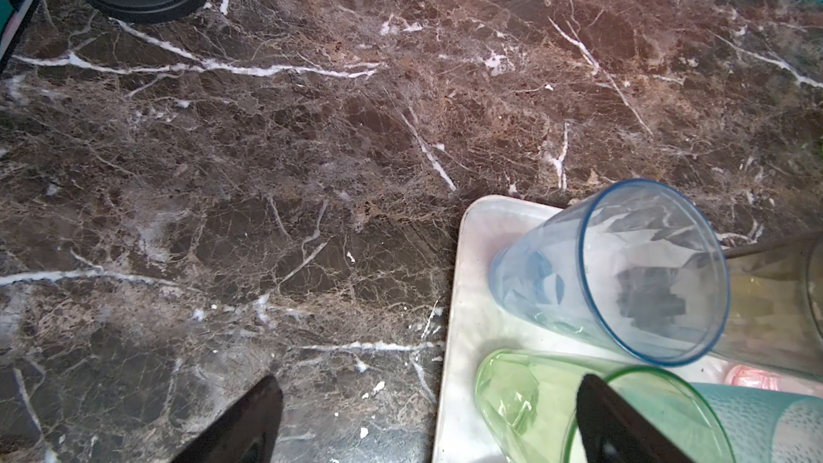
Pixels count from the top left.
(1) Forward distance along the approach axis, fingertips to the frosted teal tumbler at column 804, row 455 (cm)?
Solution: 3.4 centimeters
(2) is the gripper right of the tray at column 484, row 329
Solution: no
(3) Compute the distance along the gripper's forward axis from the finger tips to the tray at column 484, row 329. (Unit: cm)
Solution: 13.5 centimeters
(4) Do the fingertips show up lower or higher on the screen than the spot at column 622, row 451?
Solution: higher
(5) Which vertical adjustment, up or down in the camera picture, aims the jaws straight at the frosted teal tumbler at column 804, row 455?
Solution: down
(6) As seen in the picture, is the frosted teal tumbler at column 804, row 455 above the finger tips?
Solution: no
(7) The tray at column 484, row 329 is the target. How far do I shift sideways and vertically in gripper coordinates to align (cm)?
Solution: right 4.8 centimeters; down 11.6 centimeters
